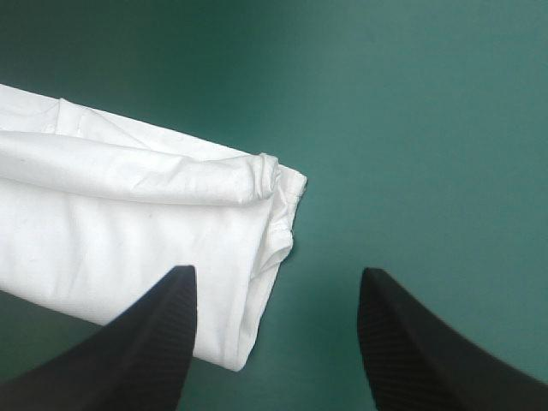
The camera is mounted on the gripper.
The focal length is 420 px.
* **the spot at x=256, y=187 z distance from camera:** 32.1 centimeters
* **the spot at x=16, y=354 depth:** 31.8 centimeters
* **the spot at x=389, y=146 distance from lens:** 31.7 centimeters
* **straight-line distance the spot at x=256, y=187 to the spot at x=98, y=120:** 14.7 centimeters
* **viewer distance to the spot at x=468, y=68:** 32.3 centimeters
